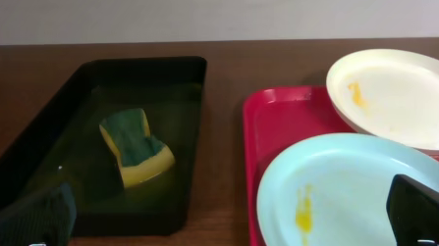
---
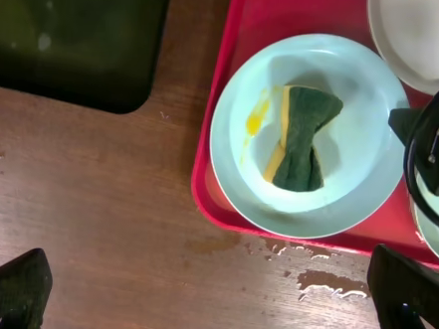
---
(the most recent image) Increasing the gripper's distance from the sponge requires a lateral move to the left.
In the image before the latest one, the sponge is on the left.
